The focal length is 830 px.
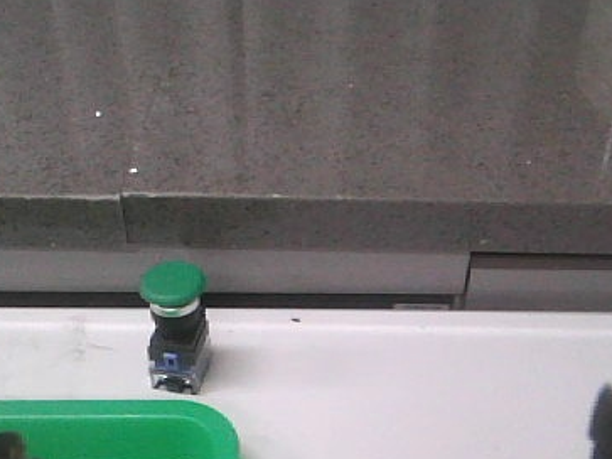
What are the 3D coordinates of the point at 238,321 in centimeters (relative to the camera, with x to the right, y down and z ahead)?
(-4.6, 6.3, 56.4)

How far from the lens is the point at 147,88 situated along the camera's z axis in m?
0.647

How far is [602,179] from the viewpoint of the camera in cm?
54.4

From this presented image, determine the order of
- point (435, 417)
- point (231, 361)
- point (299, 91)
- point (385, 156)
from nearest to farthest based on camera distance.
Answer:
1. point (435, 417)
2. point (231, 361)
3. point (385, 156)
4. point (299, 91)

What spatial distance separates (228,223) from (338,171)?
8.1 centimetres

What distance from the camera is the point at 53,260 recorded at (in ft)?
1.820

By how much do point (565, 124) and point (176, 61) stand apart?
0.313 m

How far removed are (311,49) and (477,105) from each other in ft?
0.534

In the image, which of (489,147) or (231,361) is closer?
(231,361)

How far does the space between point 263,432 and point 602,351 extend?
9.11 inches

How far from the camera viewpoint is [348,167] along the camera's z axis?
552 mm

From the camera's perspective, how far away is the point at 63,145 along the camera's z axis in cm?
56.8

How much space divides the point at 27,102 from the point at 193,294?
24.3 centimetres

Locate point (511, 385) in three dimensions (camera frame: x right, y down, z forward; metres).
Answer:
(0.128, 0.097, 0.518)

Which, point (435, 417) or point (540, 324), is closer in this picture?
point (435, 417)

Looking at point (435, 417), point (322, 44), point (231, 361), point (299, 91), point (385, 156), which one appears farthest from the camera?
point (322, 44)

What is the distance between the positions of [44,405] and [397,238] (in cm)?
23.7

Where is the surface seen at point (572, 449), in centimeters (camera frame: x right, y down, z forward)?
(15.3, 12.6, 47.6)

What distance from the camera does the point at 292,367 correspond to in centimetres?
52.8

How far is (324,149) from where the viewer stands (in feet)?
1.873

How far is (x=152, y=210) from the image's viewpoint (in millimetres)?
523

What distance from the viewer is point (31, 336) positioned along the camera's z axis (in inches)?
21.53

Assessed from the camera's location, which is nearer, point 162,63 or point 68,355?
point 68,355
